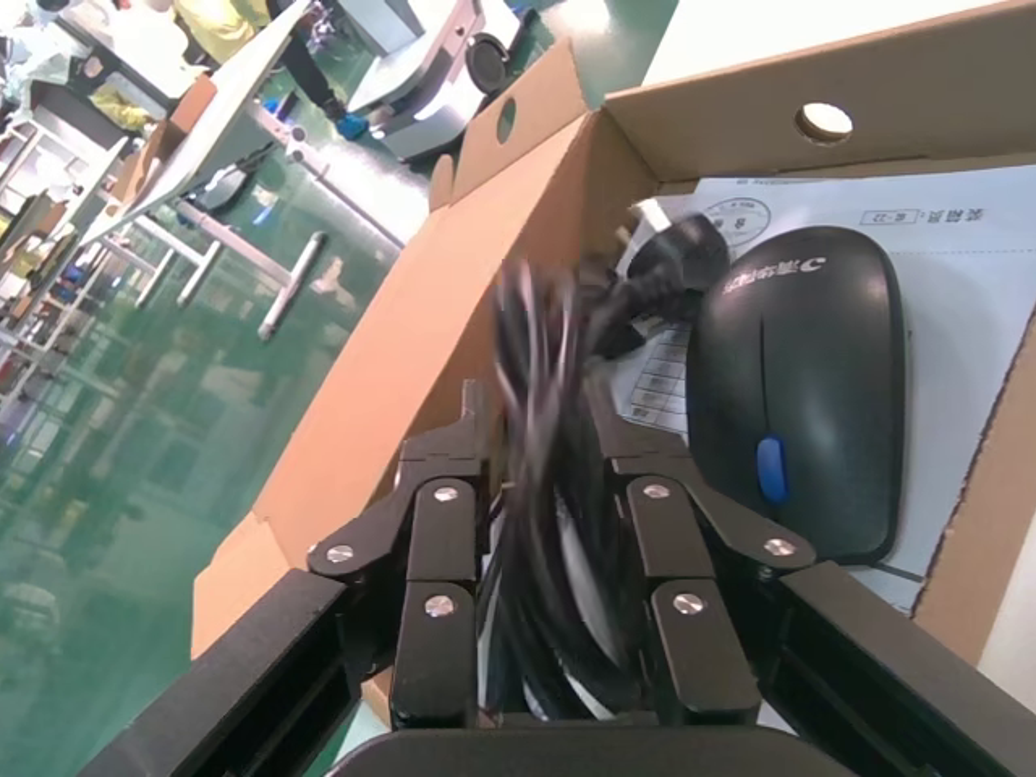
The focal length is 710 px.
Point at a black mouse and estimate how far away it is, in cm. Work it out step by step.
Pixel: (795, 379)
Opposite edges: (687, 394), (904, 394)
Size in pixels = 904 - 687 = 217 px
True size ≈ 5.9 cm
Depth = focal length × true size / size in pixels = 710 × 5.9 / 217 = 19.3 cm
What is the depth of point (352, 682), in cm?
10.4
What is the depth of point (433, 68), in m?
2.207
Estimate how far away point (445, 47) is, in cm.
221.0
